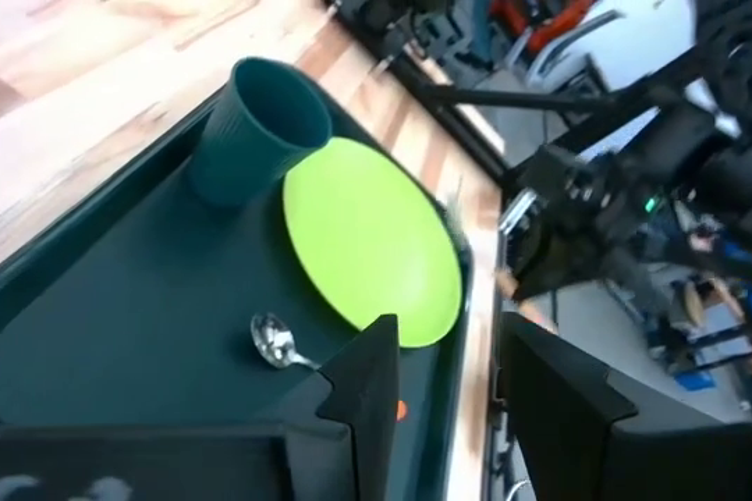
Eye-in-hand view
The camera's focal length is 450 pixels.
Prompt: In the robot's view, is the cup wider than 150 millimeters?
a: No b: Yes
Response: a

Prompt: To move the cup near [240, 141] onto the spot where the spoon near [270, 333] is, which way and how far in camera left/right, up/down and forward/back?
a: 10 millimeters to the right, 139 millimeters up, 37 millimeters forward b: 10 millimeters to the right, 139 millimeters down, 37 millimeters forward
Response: b

